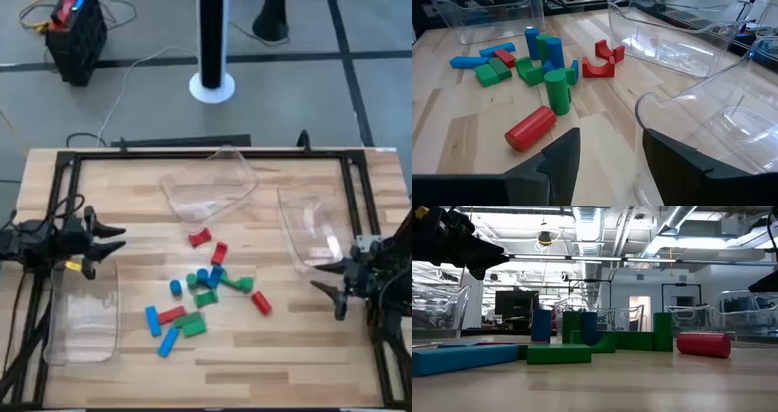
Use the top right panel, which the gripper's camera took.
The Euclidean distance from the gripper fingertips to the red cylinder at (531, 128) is 15.3 centimetres.
